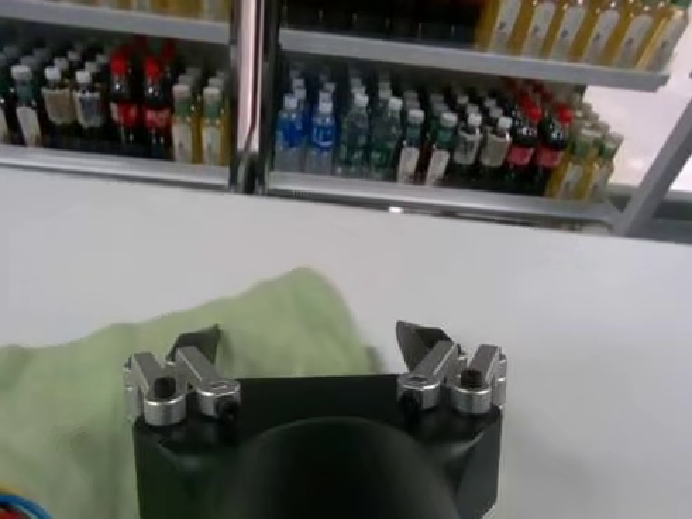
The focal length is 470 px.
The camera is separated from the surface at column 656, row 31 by 105.7 centimetres.
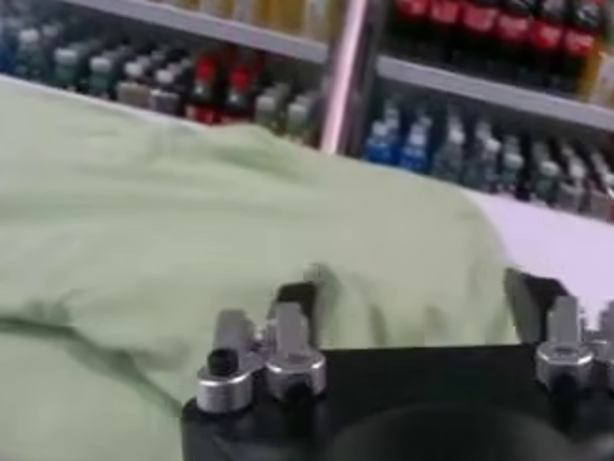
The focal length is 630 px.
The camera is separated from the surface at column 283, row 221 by 42.4 centimetres.
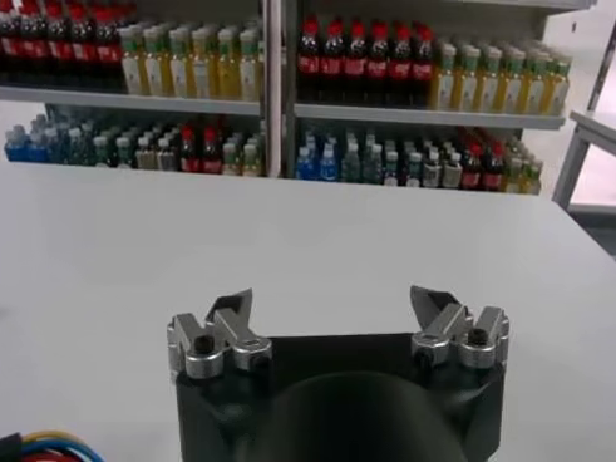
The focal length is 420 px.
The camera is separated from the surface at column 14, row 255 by 41.7 centimetres.
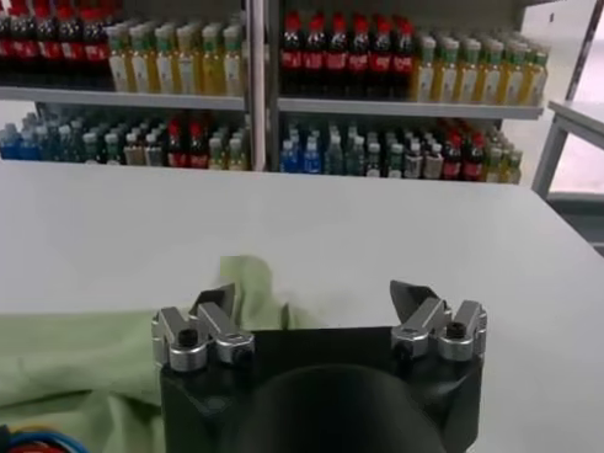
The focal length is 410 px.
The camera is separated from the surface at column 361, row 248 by 43.4 centimetres.
